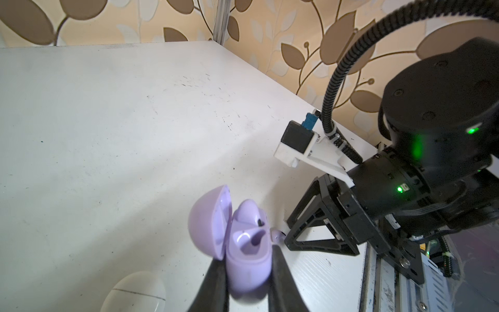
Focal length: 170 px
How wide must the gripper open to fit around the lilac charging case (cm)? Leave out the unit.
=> 3.2
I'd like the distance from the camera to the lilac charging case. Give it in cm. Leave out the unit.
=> 8.1
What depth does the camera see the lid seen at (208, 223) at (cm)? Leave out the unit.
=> 7.5
